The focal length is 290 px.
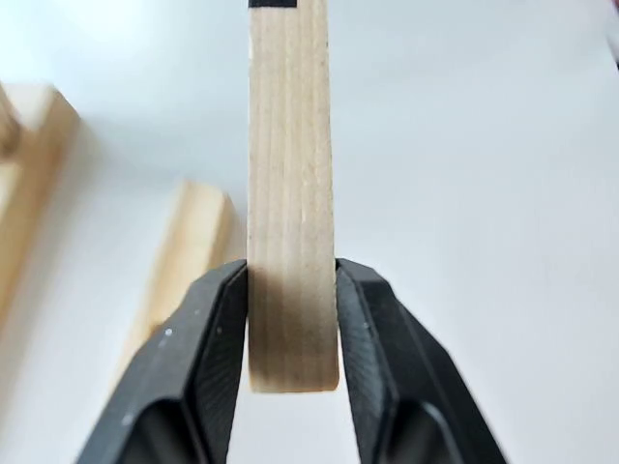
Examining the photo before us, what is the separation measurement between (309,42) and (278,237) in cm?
7.5

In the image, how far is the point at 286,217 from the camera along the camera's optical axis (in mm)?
97

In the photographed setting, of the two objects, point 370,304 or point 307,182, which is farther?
point 307,182

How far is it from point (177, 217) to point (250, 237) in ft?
0.346

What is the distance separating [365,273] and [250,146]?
0.194 ft

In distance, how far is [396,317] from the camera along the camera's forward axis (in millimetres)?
64

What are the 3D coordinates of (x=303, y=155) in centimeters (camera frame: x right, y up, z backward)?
(0.0, 3.3, -10.2)

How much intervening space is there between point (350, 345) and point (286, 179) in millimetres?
57

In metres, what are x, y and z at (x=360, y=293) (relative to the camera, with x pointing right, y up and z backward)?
(0.014, -0.011, -0.071)

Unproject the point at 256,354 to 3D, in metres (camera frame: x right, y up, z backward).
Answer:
(-0.014, -0.032, -0.090)

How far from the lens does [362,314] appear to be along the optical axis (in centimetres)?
6.6

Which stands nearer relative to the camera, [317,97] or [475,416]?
[475,416]

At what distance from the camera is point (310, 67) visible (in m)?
0.108

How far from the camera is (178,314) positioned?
65mm

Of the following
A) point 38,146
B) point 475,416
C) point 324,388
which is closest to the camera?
point 475,416

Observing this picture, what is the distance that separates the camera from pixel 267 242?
9.5 cm

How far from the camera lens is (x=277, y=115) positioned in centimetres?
10.4

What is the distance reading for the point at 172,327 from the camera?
62mm

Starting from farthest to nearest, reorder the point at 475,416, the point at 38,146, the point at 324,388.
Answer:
the point at 38,146, the point at 324,388, the point at 475,416

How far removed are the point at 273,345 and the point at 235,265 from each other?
0.089ft

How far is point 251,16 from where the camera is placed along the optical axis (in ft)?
0.364

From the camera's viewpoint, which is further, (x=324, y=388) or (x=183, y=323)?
(x=324, y=388)
